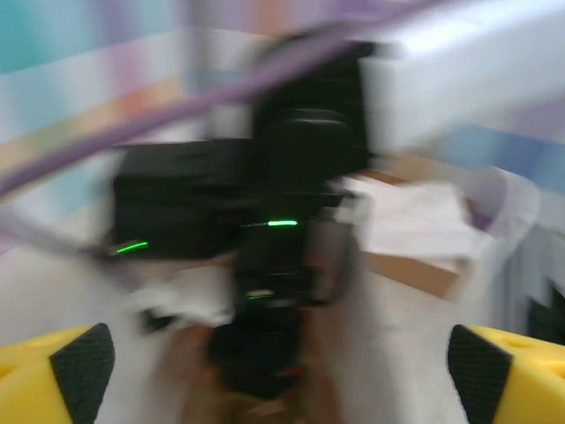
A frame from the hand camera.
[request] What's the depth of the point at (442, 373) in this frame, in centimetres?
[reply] About 43.0 centimetres from the camera.
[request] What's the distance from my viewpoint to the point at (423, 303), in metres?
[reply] It's roughly 0.512 metres from the lens.
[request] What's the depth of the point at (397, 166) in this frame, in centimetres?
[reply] The point at (397, 166) sits about 73.9 centimetres away.
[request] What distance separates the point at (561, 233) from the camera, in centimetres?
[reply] Estimated at 64.5 centimetres.
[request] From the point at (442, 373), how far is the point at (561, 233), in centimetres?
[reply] Around 42.4 centimetres.
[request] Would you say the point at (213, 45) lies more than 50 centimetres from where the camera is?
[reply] Yes.
